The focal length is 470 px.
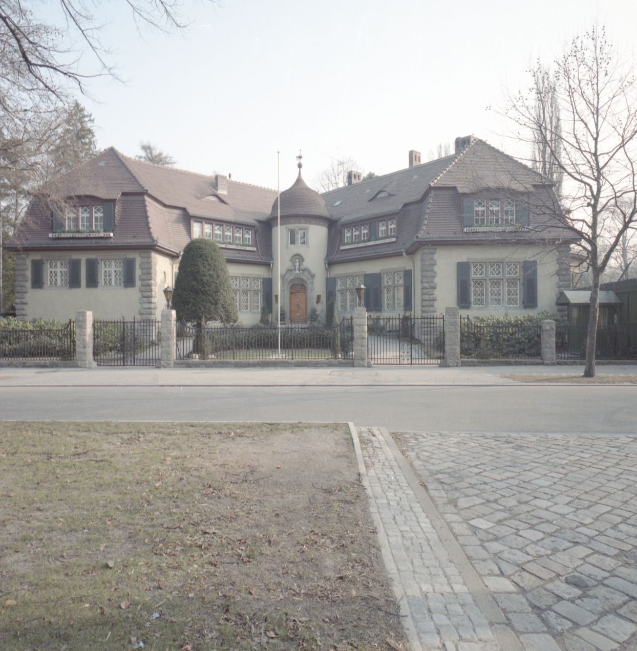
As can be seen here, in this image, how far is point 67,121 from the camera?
663 cm

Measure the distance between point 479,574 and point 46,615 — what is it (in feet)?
8.17

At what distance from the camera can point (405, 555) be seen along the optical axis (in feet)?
10.4

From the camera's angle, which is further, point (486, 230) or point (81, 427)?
point (486, 230)

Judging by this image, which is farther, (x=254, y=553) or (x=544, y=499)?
(x=544, y=499)

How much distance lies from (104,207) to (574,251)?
25601 mm

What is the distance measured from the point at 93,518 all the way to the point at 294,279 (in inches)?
1103

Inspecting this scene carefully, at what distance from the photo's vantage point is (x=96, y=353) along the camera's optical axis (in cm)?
2017

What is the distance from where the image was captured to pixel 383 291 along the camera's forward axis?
28.0 m

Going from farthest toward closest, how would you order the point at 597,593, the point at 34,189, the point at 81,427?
the point at 34,189 > the point at 81,427 > the point at 597,593

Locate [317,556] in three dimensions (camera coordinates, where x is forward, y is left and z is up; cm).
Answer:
(307, 0, -151)

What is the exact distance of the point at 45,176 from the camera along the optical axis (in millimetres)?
9549

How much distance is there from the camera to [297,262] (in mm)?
31012

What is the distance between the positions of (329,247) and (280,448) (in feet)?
88.9

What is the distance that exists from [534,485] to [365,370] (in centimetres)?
1213

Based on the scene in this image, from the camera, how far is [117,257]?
25.5 m

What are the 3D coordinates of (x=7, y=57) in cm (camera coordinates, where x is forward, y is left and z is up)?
(362, 242, 209)

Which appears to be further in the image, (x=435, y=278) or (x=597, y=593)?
(x=435, y=278)

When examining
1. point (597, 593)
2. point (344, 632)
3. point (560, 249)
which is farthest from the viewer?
point (560, 249)

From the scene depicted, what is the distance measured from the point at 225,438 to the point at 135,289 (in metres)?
21.3

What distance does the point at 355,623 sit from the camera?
2.36 metres

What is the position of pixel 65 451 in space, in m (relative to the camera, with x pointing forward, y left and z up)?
(5.58, 3.01, -1.49)

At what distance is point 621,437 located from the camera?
6.68 metres
